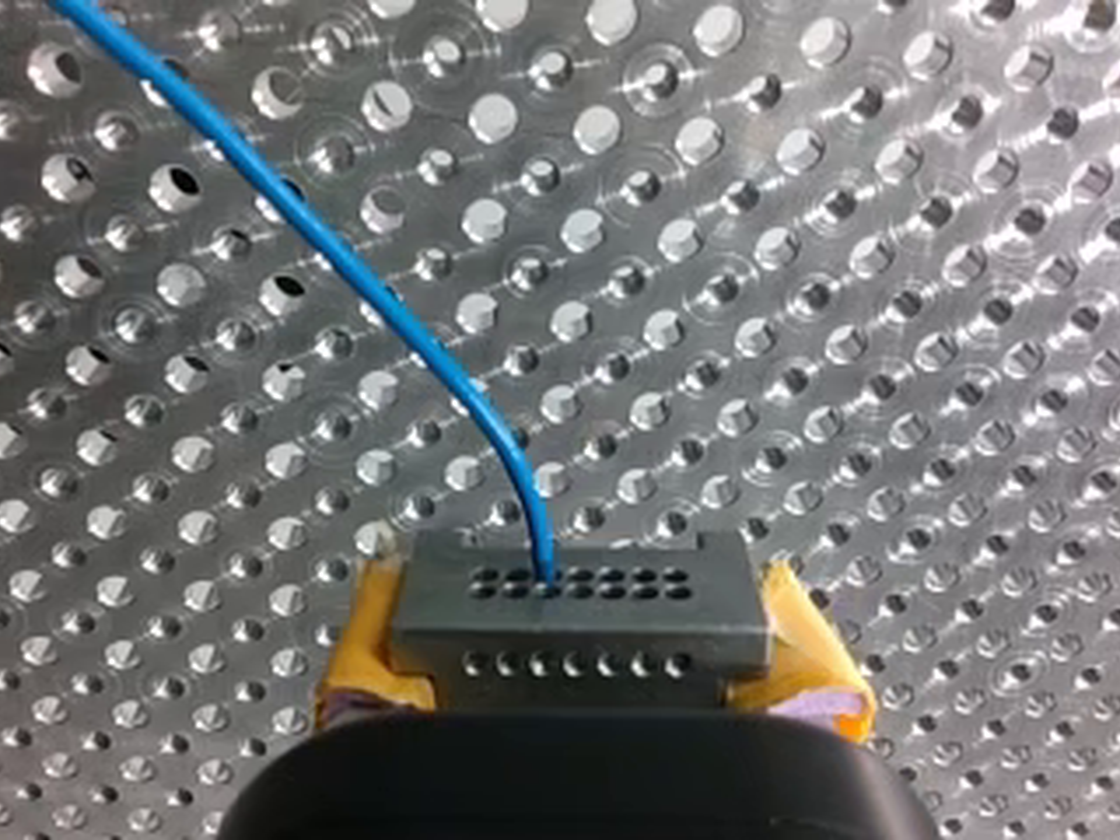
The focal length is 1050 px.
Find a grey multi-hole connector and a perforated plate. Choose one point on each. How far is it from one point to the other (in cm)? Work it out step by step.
Grey multi-hole connector: pixel (635, 635), depth ≈ 11.2 cm
Perforated plate: pixel (845, 257), depth ≈ 21.9 cm
Gap in the image plane ≈ 7.8 cm
Depth gap = 21.9 - 11.2 = 10.7 cm
Straight-line distance = √(gap in the image plane² + depth gap²) = √(7.8² + 10.7²) = 13.2 cm
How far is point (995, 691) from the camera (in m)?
0.284
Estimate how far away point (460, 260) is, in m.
0.216
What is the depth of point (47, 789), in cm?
28.6
